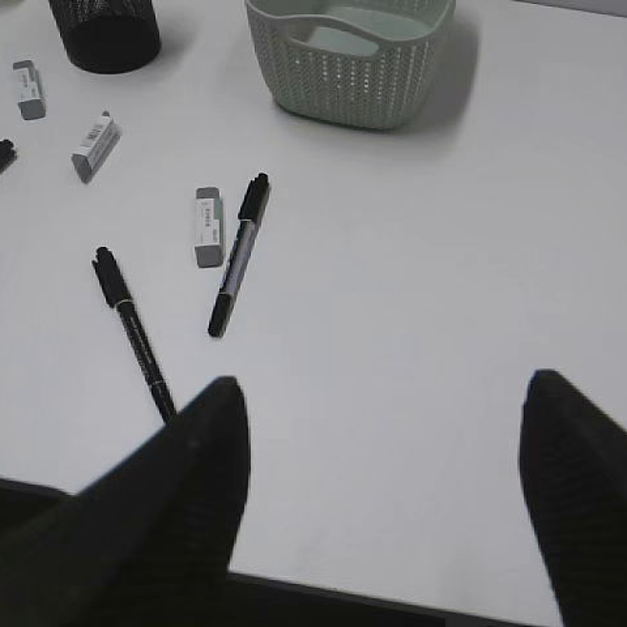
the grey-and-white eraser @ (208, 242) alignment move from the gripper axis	left: 11 cm, down: 7 cm
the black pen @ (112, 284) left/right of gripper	left
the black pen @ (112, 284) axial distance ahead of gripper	27 cm
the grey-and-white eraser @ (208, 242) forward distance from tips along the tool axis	30 cm
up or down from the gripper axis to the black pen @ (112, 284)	down
